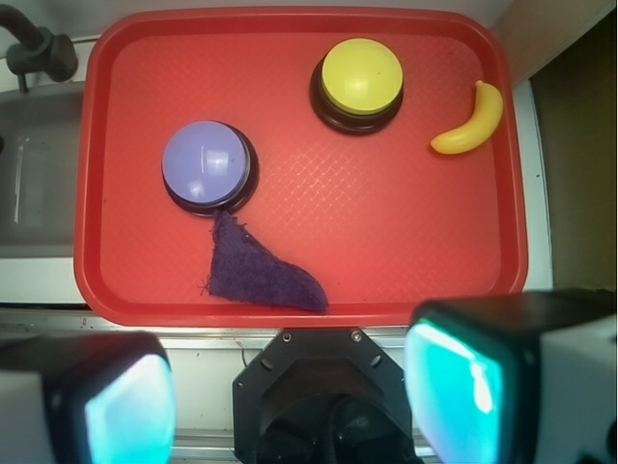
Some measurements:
To pick up the purple button at pixel (206, 163), how wide is it across?
around 2.9in

Give me the depth of the purple button at pixel (206, 163).
around 10.0in

What's the spatial distance between the yellow button at pixel (361, 76) and the dark blue cloth at pixel (258, 273)?
around 7.3in

Where along the depth axis is the yellow button at pixel (361, 76), counting from the camera?
around 10.4in

